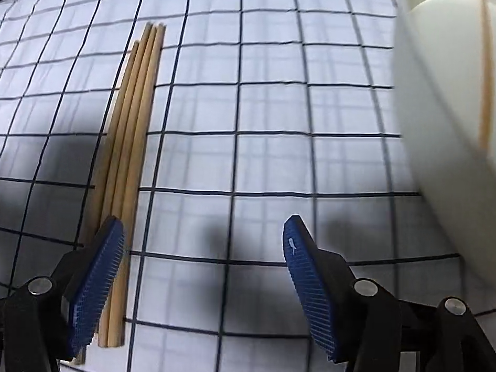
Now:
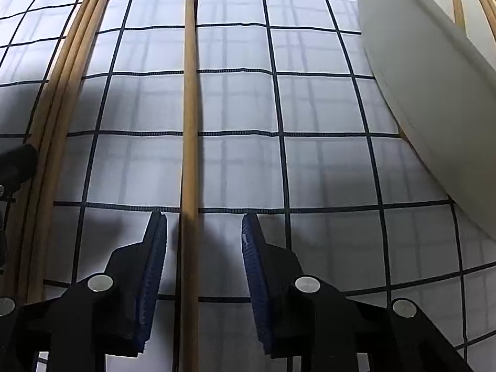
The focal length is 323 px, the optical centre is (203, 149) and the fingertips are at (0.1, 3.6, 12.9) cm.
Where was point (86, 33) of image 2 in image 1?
[139, 87]
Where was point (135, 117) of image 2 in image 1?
[187, 177]
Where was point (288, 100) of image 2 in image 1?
[322, 163]
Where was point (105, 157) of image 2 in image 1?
[160, 212]
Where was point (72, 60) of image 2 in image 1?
[126, 116]
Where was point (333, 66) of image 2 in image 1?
[365, 127]
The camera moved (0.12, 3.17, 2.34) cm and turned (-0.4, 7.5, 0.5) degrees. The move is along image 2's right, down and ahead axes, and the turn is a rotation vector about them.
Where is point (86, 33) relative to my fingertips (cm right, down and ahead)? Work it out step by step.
In image 1: (139, 87)
Lens distortion: too large to triangulate
Estimated depth: about 19.6 cm
Right of the camera: about -7.8 cm
Down from the camera: about -7.7 cm
Offset = (right, down, depth) - fingertips = (-7.8, -7.7, 19.6) - (0.1, 3.6, 12.9) = (-7.9, -11.3, 6.7) cm
Would closing now pinch that exact spot? no
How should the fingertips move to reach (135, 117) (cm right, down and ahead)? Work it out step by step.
In image 1: (187, 177)
Lens distortion: small
Corrected for the turn = (187, 177) rotated by (0.4, -7.5, -0.5) degrees = (144, 175)
Shift in y = 175 - 117 = 58 px
Pixels from centre = 175 - 149 = 26 px
Depth = (focal length * move down - pixels from centre * move ahead) / shift = (323 * 3.17 - 26 * 2.34) / 58 = (1023.91 - 60.84) / 58 = 963.07 / 58 = 16.6 cm
Right of the camera = (x - centre x) * depth / focal length = (135 - 203) * 16.6 / 323 = -3.5 cm
Down from the camera = (y - centre y) * depth / focal length = (117 - 149) * 16.6 / 323 = -1.6 cm
Offset = (right, down, depth) - fingertips = (-3.5, -1.6, 16.6) - (0.1, 3.6, 12.9) = (-3.6, -5.2, 3.7) cm
Would closing now pinch that exact spot? no
